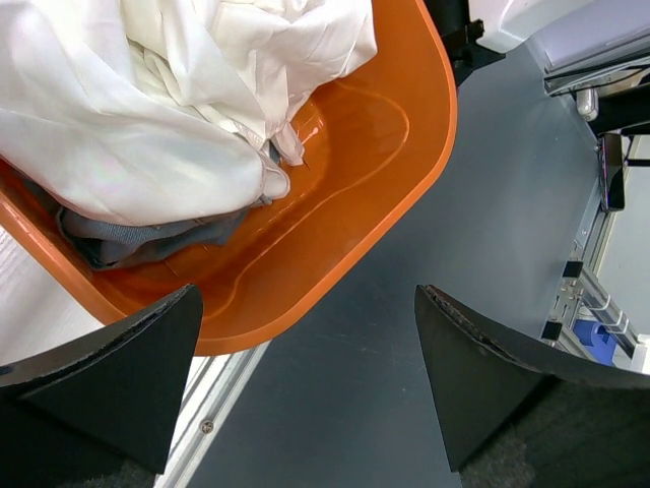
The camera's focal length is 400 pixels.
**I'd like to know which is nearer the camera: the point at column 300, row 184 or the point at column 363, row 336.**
The point at column 300, row 184

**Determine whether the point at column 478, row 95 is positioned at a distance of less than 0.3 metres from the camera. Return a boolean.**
False

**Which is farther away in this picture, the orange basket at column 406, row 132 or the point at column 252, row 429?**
The point at column 252, row 429

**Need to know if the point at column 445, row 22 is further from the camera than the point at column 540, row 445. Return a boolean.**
True

